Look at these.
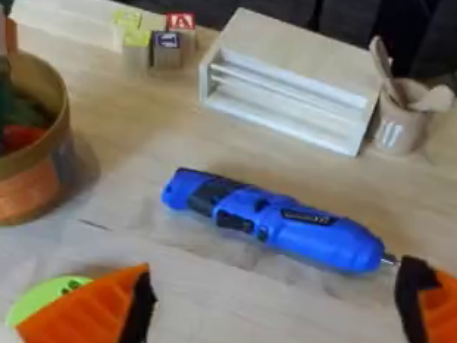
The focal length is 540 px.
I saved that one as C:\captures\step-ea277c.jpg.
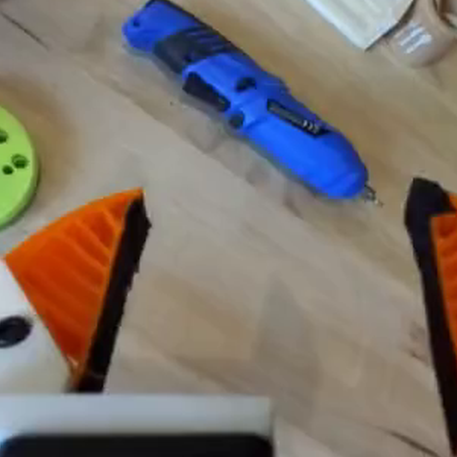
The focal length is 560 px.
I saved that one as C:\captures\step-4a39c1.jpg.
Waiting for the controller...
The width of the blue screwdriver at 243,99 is 2.0 inches.
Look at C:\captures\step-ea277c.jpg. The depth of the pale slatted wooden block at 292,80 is 22.0 inches.
